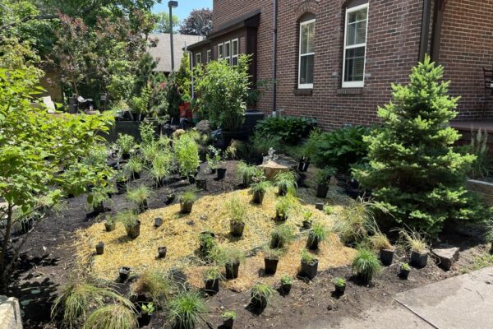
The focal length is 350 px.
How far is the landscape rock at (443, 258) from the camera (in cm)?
366.4
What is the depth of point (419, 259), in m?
3.562
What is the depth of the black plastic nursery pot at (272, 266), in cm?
329.1
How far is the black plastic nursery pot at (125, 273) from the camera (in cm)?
313.9
